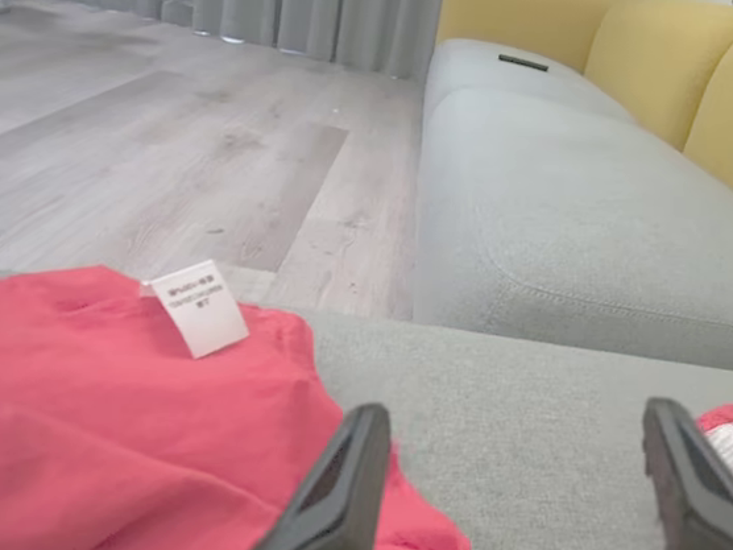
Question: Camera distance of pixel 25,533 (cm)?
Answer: Pixel 25,533 lies at roughly 17.0 cm from the camera.

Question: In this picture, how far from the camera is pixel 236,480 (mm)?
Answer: The camera sees pixel 236,480 at a depth of 221 mm.

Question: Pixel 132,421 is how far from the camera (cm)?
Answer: In camera coordinates, pixel 132,421 has a depth of 22.2 cm.

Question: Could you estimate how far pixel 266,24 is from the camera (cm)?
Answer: The depth of pixel 266,24 is 367.0 cm.

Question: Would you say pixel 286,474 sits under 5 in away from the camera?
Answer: no

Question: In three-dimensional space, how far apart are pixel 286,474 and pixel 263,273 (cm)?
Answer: The Euclidean distance from pixel 286,474 to pixel 263,273 measures 106.4 cm.

